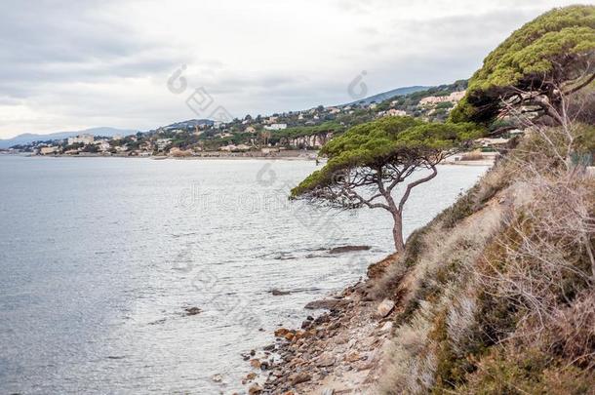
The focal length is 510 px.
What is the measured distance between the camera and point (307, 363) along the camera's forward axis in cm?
1318

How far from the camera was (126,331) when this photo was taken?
19.5 m

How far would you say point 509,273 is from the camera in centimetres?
591

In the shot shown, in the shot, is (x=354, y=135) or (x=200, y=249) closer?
(x=354, y=135)

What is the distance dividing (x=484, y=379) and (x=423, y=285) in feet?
17.1

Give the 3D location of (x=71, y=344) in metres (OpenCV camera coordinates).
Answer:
(-8.14, 5.31, 18.33)

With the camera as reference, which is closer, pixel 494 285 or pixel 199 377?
pixel 494 285

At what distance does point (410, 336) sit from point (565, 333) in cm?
338

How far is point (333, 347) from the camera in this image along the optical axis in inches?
526

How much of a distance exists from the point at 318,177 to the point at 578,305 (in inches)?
618

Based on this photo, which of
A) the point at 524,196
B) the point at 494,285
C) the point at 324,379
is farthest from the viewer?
the point at 324,379

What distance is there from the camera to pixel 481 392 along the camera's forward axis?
4.82 metres

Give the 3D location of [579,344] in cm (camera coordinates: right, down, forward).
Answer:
(263, 137, 474)

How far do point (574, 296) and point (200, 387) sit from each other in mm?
11031

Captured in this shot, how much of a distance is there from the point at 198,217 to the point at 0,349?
35.7 metres

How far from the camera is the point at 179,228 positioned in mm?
45969

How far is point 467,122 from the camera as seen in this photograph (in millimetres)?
19234

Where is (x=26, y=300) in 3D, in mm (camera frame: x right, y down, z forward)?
(-12707, 4854, 23859)

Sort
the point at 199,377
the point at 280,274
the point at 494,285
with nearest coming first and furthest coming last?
1. the point at 494,285
2. the point at 199,377
3. the point at 280,274

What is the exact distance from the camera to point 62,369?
16219mm

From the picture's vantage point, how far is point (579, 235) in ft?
16.9

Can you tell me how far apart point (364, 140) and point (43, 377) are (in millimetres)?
14014

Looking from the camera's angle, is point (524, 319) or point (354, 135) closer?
point (524, 319)
